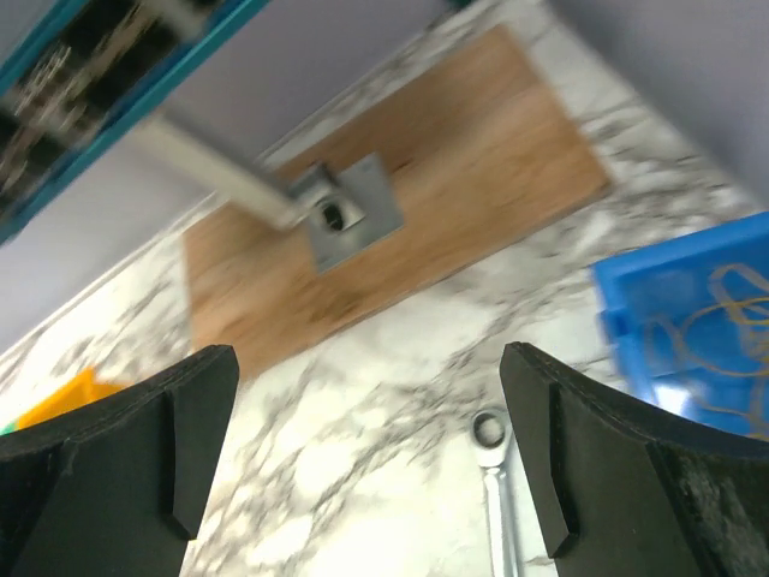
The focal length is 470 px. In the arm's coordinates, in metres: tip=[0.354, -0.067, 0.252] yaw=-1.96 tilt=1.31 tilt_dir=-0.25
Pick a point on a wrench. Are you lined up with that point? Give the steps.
Wrench: at (489, 426)
Going straight down, the gripper lands at: (526, 432)
Offset right in the image ≈ -0.026 m
Offset up in the image ≈ 0.006 m
Image right, in the arm's axes = (cos(yaw), sin(yaw)) = (cos(-1.96), sin(-1.96)) = (-0.379, -0.925)
Image up, in the arm's axes = (-sin(yaw), cos(yaw)) = (0.925, -0.379)
Move = offset right × image right + offset up × image up = -0.026 × (-0.379, -0.925) + 0.006 × (0.925, -0.379) = (0.015, 0.022) m
Goal = tip + move = (0.354, -0.067) + (0.015, 0.022) = (0.369, -0.045) m
Distance to move = √(0.015² + 0.022²) = 0.027 m
Lined up (within 0.02 m)? 0.027 ≥ 0.02, so no
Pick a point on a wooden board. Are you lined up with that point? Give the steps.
Wooden board: at (487, 161)
Going straight down, the gripper lands at: (526, 432)
Offset right in the image ≈ -0.003 m
Offset up in the image ≈ 0.231 m
Image right, in the arm's axes = (cos(yaw), sin(yaw)) = (cos(-1.96), sin(-1.96)) = (-0.379, -0.925)
Image up, in the arm's axes = (-sin(yaw), cos(yaw)) = (0.925, -0.379)
Move = offset right × image right + offset up × image up = -0.003 × (-0.379, -0.925) + 0.231 × (0.925, -0.379) = (0.215, -0.085) m
Goal = tip + move = (0.354, -0.067) + (0.215, -0.085) = (0.569, -0.152) m
Distance to move = √(0.215² + (-0.085)²) = 0.231 m
Lined up (within 0.02 m)? 0.231 ≥ 0.02, so no
